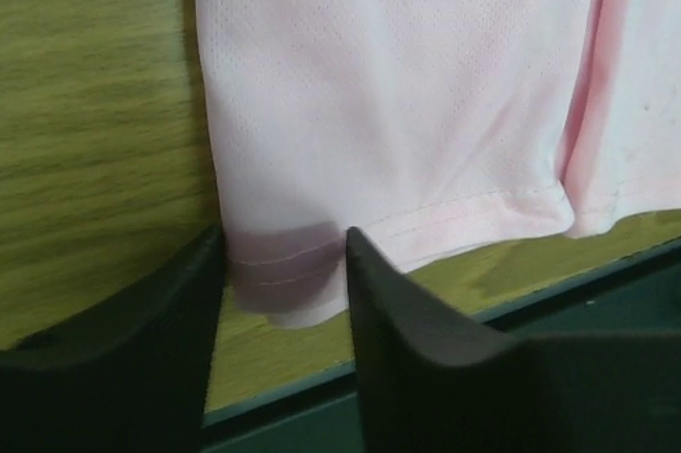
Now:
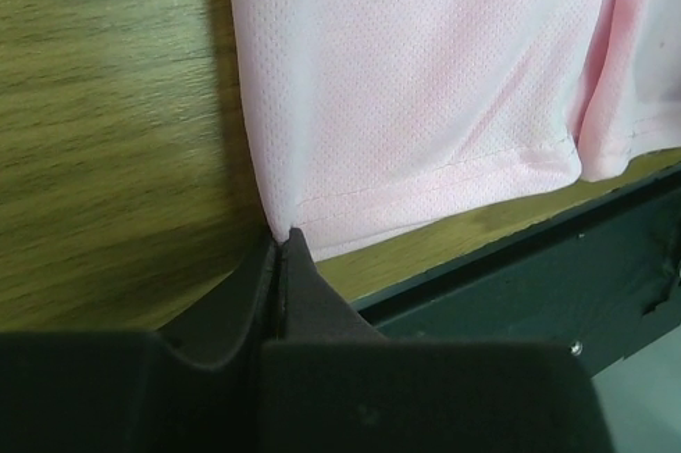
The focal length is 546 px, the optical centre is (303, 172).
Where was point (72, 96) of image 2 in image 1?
[101, 176]
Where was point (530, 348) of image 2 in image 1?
on the gripper
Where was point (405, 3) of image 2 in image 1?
[391, 93]
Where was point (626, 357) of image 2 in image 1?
hidden
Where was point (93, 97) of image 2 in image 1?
[118, 177]
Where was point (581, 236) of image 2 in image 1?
[590, 303]
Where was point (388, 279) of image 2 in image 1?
hidden
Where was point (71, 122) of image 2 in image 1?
[99, 197]
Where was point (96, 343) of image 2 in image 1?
on the gripper
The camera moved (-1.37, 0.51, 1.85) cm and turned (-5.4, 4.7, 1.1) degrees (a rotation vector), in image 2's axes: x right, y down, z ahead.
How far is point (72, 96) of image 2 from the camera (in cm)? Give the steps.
In image 1: (101, 176)
Lens distortion: small
With the camera's turn undone = (101, 176) rotated by (5.4, -4.7, -1.1) degrees = (47, 128)
Parallax in y = 128 − 96 = 32 px
Pixels from centre = 128 − 172 = -44 px
Depth = (focal length × move down − pixels from centre × move ahead) / parallax = (546 × 0.51 − (-44) × 1.85) / 32 = (278.46 − (-81.4)) / 32 = 359.86 / 32 = 11.2 cm
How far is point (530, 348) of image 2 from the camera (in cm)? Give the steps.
In image 1: it moves with the camera, so can't triangulate
Depth by eye ≈ 3.3 cm
